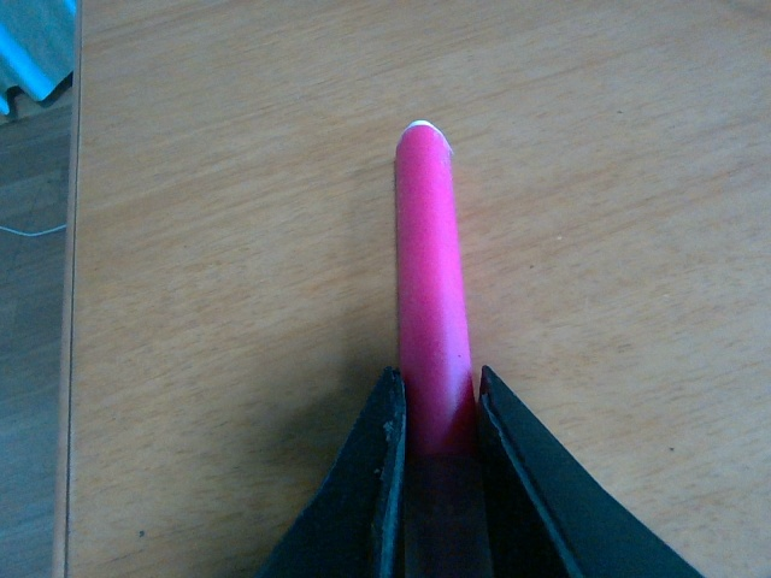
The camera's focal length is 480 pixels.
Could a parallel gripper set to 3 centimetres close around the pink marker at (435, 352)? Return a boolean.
True
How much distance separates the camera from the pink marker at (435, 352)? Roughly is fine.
10 centimetres.
